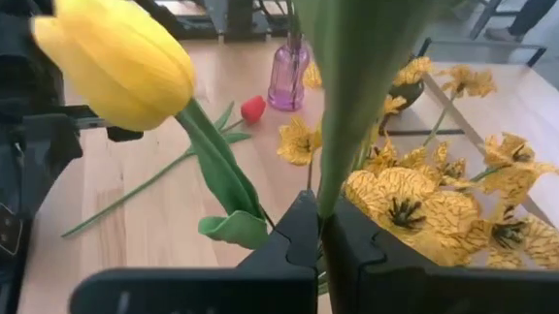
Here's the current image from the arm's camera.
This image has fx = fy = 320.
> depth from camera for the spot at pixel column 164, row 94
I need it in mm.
97
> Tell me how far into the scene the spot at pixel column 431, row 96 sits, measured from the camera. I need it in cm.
67.6
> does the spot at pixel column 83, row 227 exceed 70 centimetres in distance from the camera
no
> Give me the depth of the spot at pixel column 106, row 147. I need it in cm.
44.9
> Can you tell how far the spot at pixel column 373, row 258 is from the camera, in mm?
64
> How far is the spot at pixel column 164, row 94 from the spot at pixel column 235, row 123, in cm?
43.0
